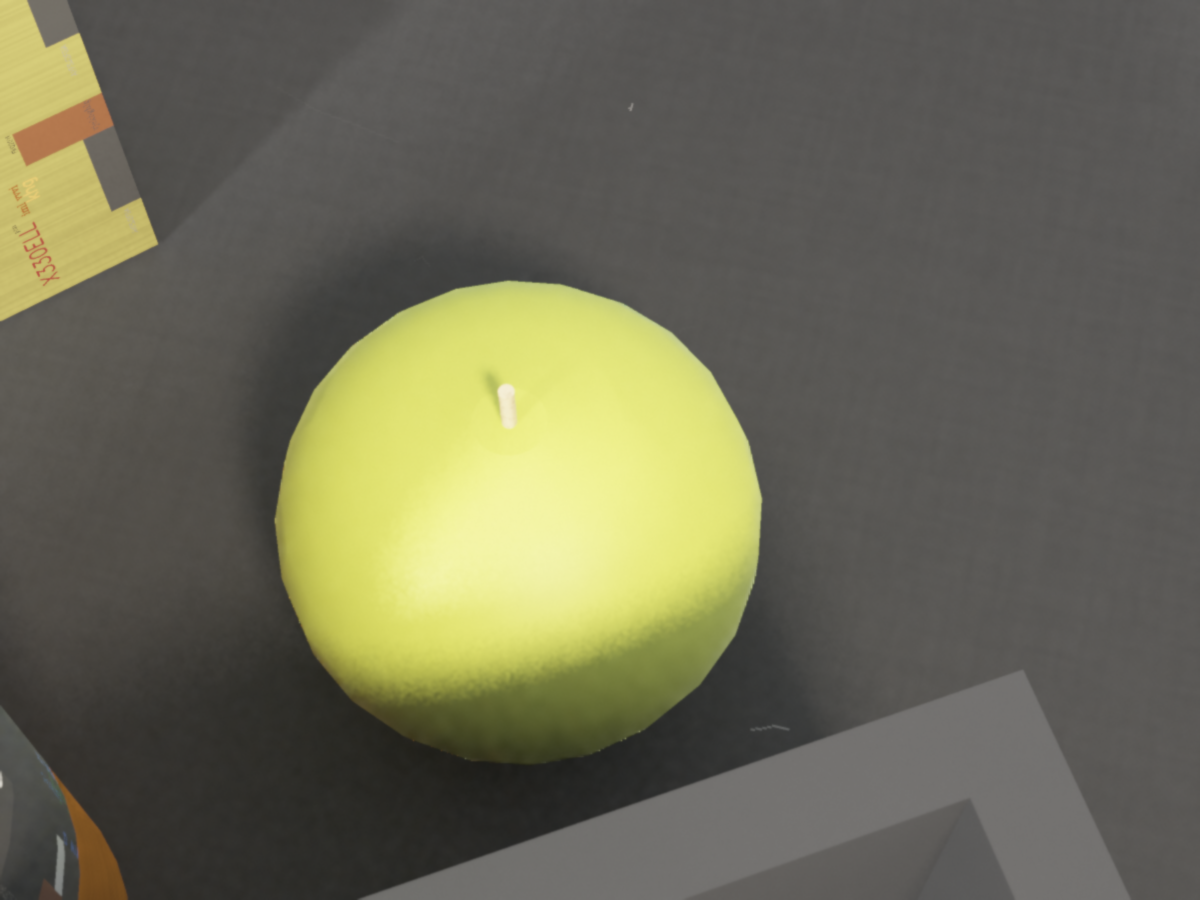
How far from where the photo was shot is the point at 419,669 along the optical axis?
1.097 feet

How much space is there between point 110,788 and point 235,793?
0.076 feet

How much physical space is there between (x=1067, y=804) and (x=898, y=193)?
0.206m

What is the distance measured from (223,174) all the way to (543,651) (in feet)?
0.532

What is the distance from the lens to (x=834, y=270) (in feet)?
1.420

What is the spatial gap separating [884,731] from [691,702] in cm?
13.0

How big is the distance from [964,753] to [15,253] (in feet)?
0.765

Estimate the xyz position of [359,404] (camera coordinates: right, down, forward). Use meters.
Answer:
(-0.039, -0.007, 0.340)

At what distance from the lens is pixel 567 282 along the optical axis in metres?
0.432

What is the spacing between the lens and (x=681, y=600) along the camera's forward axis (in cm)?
33.7

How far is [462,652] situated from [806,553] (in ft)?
0.321

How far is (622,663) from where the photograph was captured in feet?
1.100

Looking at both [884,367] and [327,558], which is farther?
[884,367]

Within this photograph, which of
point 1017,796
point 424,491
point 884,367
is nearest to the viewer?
point 1017,796

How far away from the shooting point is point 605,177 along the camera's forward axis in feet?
1.455

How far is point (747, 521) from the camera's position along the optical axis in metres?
0.349

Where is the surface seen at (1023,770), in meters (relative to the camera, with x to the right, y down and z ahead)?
(0.053, 0.040, 0.262)

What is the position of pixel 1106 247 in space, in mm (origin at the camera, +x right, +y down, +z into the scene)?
(105, -42, 435)

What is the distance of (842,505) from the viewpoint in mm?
409

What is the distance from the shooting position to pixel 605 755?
0.388 metres

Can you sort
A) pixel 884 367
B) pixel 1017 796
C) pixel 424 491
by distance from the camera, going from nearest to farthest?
pixel 1017 796 → pixel 424 491 → pixel 884 367

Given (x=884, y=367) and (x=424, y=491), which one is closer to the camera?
(x=424, y=491)
